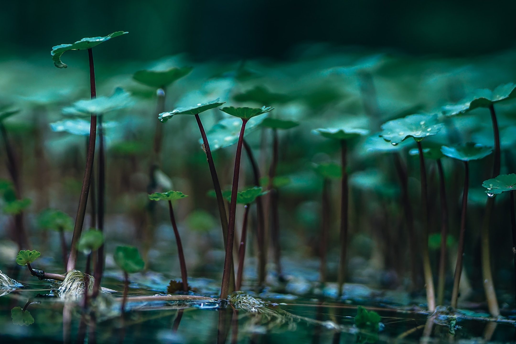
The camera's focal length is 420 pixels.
Judging from the image, the plant sprout at column 93, row 125 is about 4.7 in long.
The longest visible dimension of the green leaf at column 79, row 46 is 1.5 in.
The estimated width of the tangled fibrous root at column 74, row 284 is 0.7 in.
